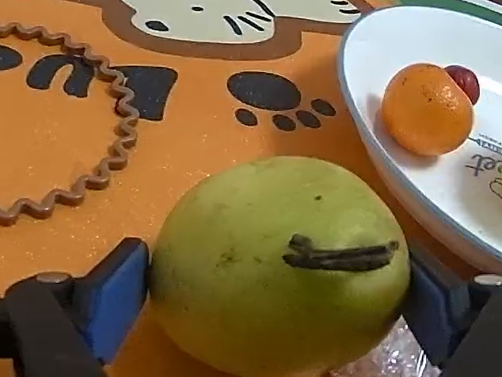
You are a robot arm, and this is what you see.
To line the orange tangerine at (427,108) up vertically with the green pear in the picture, must the orange tangerine at (427,108) slide to the right?

no

From the camera's view, a person staring at the green pear hears 'look at the orange tangerine at (427,108)'. Which way do they turn, left or right?

right

Cutting a taut straight cable from the camera to each object, which object, the green pear or the orange tangerine at (427,108), gets the shorter cable?

the green pear

